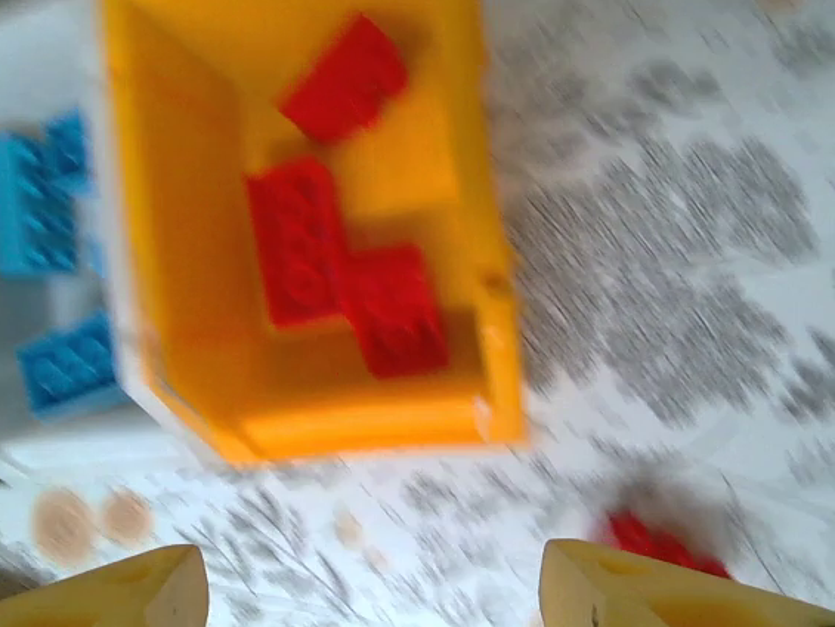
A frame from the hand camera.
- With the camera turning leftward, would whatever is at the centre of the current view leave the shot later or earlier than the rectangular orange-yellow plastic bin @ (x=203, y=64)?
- Earlier
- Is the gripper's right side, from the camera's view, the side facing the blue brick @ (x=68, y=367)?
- No
